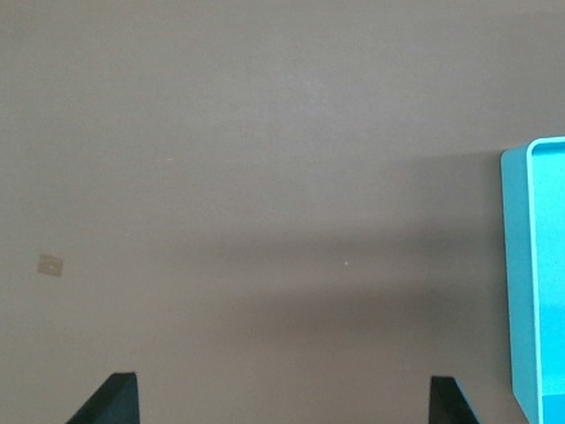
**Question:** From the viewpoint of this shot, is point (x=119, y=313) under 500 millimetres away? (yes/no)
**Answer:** no

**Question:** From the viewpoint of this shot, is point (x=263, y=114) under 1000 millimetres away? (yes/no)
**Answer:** yes

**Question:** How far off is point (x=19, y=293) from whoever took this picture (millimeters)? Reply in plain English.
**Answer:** Point (x=19, y=293) appears at a camera distance of 615 millimetres.

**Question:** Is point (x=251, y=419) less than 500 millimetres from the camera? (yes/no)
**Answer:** no

